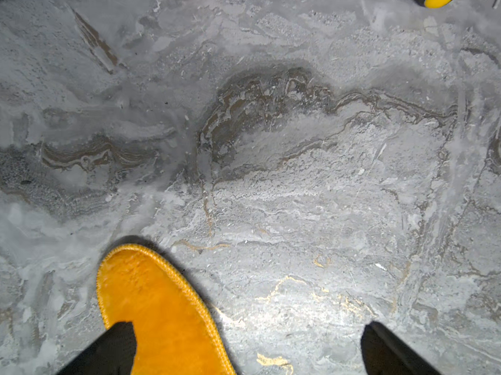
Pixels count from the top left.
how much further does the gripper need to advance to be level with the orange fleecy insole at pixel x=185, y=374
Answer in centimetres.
5.5 cm
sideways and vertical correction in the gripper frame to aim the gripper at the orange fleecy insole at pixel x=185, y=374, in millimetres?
52 mm left, then 120 mm down
